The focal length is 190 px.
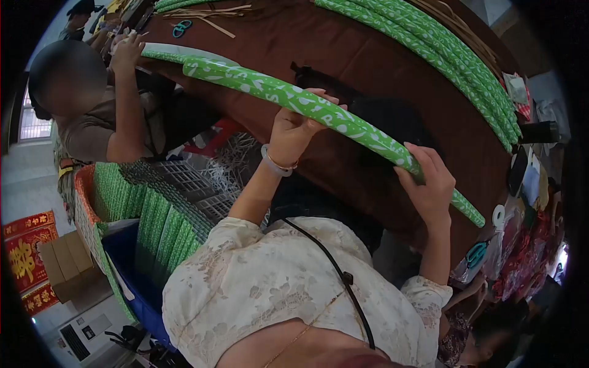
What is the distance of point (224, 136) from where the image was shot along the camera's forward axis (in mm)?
1246

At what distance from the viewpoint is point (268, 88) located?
18.4cm

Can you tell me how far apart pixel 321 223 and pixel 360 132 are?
8.08 inches

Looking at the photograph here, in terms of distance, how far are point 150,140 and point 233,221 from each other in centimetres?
60.7

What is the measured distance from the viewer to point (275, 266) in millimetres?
200

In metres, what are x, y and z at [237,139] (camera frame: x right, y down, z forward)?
(-0.365, -0.339, 1.271)

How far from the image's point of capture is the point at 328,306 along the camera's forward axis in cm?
18.4

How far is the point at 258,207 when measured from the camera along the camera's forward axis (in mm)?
346

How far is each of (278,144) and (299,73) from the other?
0.739 feet

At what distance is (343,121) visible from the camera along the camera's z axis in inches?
7.88

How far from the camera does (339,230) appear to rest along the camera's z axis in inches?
14.07

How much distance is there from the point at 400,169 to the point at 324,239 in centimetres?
19.4

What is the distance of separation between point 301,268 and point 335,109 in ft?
0.628

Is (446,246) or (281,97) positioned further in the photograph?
(446,246)

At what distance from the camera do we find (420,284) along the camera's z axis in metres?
0.287

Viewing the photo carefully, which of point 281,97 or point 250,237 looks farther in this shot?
point 250,237

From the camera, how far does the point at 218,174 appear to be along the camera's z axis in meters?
1.305

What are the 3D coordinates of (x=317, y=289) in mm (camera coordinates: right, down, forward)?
(34, 121, 199)

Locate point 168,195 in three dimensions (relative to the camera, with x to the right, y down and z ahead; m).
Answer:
(-0.640, 0.045, 0.851)

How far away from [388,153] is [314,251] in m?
0.169
